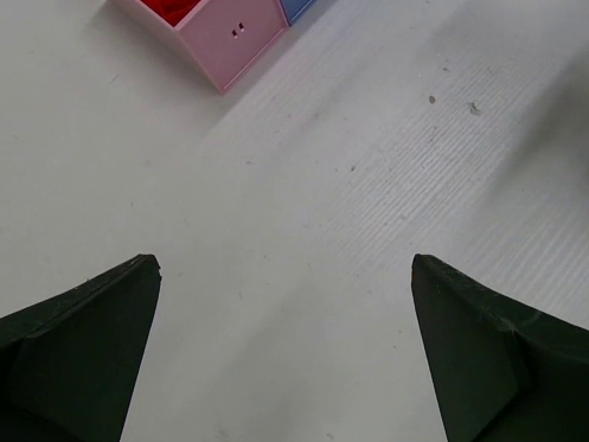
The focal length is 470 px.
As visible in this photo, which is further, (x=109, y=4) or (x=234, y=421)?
(x=109, y=4)

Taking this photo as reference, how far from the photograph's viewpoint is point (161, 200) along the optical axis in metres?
0.336

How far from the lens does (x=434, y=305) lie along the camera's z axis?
0.407 ft

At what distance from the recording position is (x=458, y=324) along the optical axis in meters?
0.105

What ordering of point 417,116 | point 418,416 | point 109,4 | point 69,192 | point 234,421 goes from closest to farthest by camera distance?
point 418,416 → point 234,421 → point 417,116 → point 69,192 → point 109,4

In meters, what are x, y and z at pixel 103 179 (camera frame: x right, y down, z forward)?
(-0.146, -0.032, 0.354)

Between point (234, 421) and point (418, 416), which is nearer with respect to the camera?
point (418, 416)

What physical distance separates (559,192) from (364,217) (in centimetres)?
11.7

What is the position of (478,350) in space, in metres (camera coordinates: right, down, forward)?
(0.037, 0.026, 0.093)

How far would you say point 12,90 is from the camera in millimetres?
405

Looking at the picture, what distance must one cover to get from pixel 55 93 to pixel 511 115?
35.9cm

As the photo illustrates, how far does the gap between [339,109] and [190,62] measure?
11.6 centimetres

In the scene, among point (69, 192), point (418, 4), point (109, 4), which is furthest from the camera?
point (109, 4)

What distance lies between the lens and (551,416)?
0.067m

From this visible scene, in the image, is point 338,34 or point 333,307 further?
point 338,34

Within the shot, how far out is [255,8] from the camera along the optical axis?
315mm

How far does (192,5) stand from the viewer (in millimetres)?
302

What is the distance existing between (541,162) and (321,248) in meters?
0.144

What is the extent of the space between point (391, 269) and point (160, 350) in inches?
6.22

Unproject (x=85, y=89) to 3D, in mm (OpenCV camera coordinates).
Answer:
(-174, -110, 384)

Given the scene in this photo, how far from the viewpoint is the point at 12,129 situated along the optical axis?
0.392m

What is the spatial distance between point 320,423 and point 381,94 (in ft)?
0.706

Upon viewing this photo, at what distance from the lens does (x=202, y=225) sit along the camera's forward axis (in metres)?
0.323
